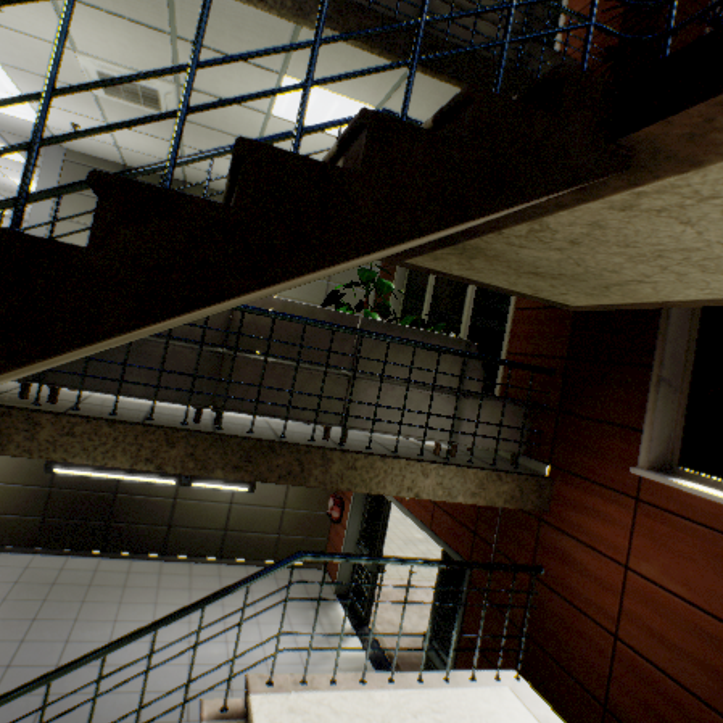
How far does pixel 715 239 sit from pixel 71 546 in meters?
10.2

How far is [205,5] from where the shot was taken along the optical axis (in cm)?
126

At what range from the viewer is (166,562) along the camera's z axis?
31.5ft

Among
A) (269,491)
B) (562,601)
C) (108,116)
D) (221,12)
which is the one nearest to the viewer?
(221,12)

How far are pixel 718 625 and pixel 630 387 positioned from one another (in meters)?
1.64

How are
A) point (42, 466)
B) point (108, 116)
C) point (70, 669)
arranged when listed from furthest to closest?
point (42, 466) > point (108, 116) > point (70, 669)

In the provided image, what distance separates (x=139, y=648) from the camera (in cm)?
708

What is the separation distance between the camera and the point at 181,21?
14.0 feet

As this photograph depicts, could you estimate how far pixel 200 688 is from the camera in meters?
6.55

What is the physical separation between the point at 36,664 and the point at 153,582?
2434 millimetres

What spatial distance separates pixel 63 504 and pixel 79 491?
1.02ft

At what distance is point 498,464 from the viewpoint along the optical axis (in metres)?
4.95

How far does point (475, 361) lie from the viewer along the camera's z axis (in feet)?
15.7

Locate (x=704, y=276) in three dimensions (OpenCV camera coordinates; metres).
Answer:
(1.92, -0.48, 2.81)

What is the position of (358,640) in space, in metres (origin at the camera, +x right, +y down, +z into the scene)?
(-0.04, 4.23, 8.26)

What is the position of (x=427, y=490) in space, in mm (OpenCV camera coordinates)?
(551, 1047, 4353)

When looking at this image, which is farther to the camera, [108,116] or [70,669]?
[108,116]

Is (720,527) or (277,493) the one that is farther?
(277,493)

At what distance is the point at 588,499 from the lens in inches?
170

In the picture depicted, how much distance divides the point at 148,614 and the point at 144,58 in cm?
735

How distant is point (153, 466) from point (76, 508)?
6678 mm

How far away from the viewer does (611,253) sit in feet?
8.93

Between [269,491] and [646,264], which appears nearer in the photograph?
[646,264]
